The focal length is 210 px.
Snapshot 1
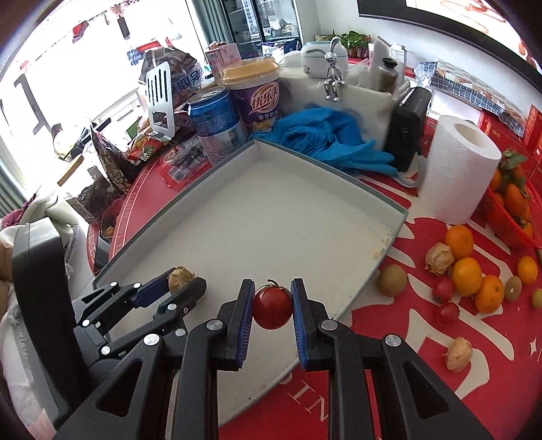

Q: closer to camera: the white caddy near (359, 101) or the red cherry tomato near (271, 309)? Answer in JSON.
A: {"estimate": "red cherry tomato"}
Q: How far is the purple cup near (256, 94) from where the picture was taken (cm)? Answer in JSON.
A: {"estimate_cm": 22}
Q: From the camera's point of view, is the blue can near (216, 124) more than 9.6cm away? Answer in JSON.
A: {"estimate": true}
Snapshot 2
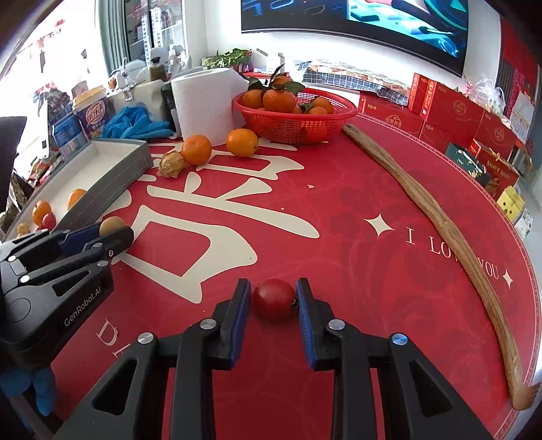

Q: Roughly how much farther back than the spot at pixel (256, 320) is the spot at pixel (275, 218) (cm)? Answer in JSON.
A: {"estimate_cm": 5}
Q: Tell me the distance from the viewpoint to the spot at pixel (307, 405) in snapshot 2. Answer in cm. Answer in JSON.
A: {"estimate_cm": 8}
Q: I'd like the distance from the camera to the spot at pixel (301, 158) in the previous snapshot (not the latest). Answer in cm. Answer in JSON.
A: {"estimate_cm": 23}
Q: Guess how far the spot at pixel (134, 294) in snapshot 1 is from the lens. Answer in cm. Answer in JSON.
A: {"estimate_cm": 14}
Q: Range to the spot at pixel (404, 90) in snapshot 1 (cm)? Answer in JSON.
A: {"estimate_cm": 19}
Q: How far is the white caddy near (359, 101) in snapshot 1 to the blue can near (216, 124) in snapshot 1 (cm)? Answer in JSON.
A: {"estimate_cm": 17}
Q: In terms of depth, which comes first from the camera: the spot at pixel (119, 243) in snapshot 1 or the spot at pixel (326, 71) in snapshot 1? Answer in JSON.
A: {"estimate": "spot at pixel (326, 71) in snapshot 1"}
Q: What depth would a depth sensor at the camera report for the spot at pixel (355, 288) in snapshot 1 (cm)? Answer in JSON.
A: {"estimate_cm": 16}
